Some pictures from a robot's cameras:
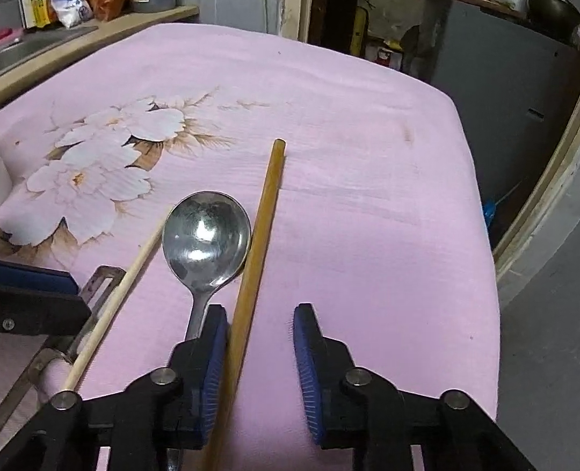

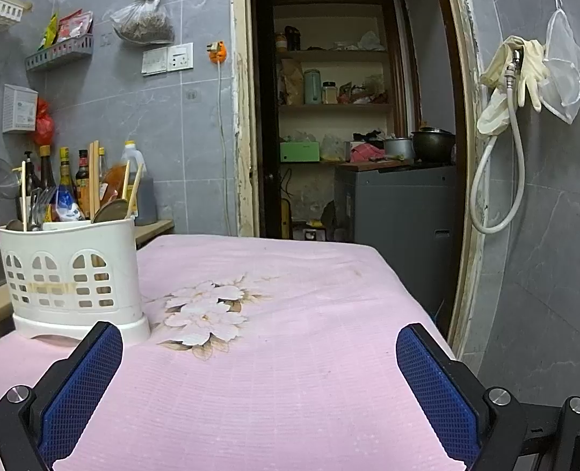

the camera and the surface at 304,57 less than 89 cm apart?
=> no
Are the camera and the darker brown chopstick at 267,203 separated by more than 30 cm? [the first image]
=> no
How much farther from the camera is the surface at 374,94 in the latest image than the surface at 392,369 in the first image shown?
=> 195.4 cm
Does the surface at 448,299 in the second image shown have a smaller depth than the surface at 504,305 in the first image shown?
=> no
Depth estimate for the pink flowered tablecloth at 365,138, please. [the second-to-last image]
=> 24.2 cm
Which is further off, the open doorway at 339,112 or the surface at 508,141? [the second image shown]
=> the open doorway at 339,112
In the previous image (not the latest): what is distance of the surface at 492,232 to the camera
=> 93.2 cm
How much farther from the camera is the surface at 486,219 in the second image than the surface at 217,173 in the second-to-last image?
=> 69.7 cm
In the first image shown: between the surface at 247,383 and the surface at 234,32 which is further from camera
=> the surface at 234,32
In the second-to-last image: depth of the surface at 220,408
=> 10.6 cm
